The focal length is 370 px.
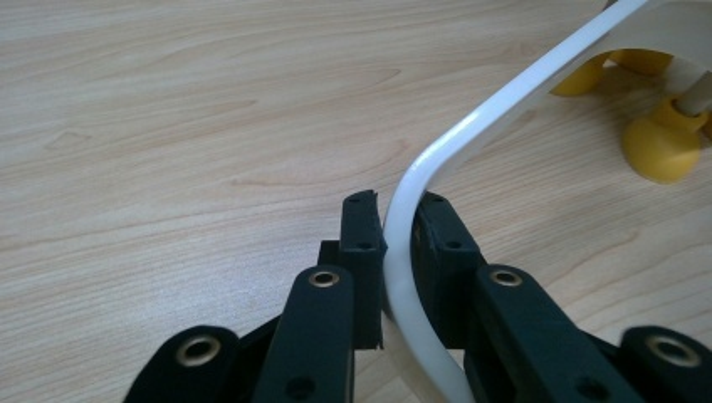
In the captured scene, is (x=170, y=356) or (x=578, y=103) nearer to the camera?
(x=170, y=356)

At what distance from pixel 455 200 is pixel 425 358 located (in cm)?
12.7

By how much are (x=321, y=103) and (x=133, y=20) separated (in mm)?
157

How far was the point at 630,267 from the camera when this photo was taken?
176 millimetres

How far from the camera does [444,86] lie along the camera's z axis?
0.243 m

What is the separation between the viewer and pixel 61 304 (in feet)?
0.490

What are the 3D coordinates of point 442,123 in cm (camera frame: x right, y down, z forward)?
(5.2, -4.9, 22.4)

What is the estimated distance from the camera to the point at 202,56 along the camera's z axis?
242mm

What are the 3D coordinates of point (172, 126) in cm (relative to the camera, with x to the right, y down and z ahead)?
(-10.5, -4.3, 20.6)

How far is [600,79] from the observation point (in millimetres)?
248

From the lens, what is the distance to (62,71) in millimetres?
225

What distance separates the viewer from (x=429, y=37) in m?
0.272

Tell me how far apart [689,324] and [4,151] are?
343 mm

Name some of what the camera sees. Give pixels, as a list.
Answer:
- white ring (471, 143)

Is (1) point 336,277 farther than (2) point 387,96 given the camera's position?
No

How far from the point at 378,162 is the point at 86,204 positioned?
0.485 ft

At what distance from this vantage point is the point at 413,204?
9.4 centimetres

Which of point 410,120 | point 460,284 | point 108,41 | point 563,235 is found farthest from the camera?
point 108,41
